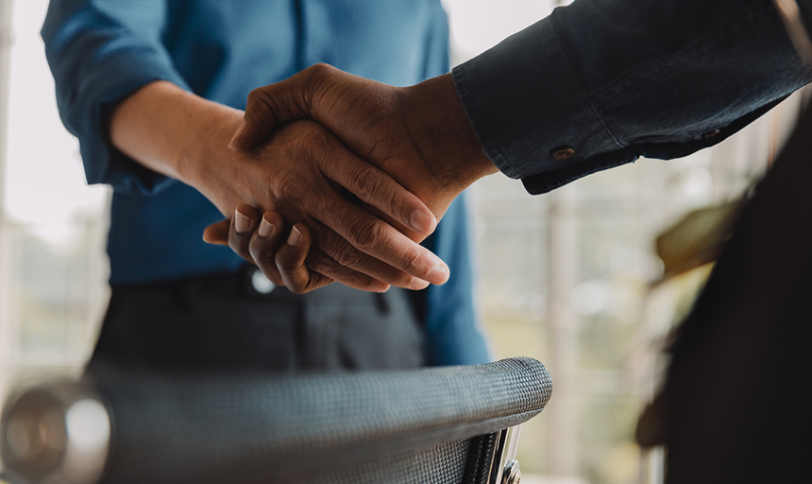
<question>In this image, is the jacket cuff narrower than 20 centimetres?</question>
<answer>yes</answer>
<question>The dark trousers near (x=255, y=326) to the jacket cuff near (x=526, y=112), how far?</question>
<answer>39.6 centimetres</answer>
<question>How far into the scene is the dark trousers near (x=255, y=326), counting from the camera?</question>
<answer>81.5 centimetres</answer>
<question>From the camera, how far is the jacket cuff?</question>
<answer>58.4 centimetres</answer>
